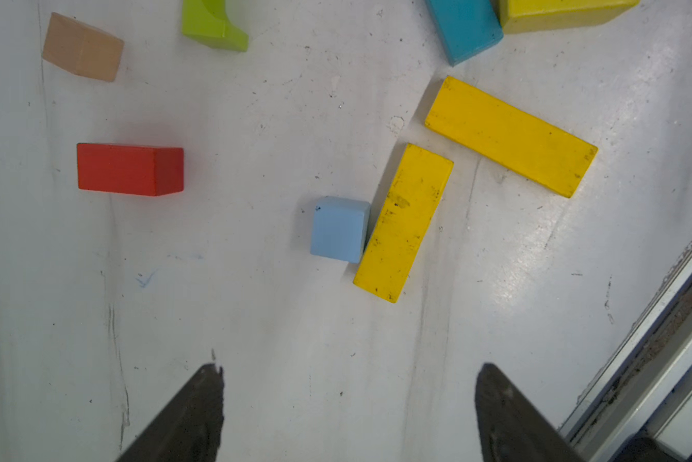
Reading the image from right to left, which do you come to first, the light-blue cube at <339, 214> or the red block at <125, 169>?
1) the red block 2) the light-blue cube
2
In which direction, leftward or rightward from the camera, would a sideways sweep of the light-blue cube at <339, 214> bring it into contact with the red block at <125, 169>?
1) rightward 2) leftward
2
